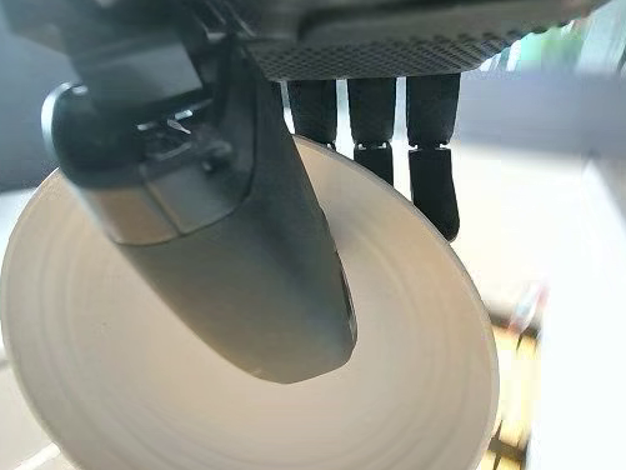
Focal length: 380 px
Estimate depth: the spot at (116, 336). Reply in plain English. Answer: Measured from the camera, the spot at (116, 336) is 15.8 cm away.
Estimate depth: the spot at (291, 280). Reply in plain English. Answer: Measured from the camera, the spot at (291, 280) is 7.4 cm away.
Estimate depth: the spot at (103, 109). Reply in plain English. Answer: Measured from the camera, the spot at (103, 109) is 5.3 cm away.
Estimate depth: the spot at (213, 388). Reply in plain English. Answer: Measured from the camera, the spot at (213, 388) is 16.3 cm away.
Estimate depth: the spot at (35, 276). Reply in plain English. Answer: Measured from the camera, the spot at (35, 276) is 13.9 cm away.
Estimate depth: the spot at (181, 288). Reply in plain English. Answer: Measured from the camera, the spot at (181, 288) is 7.1 cm away.
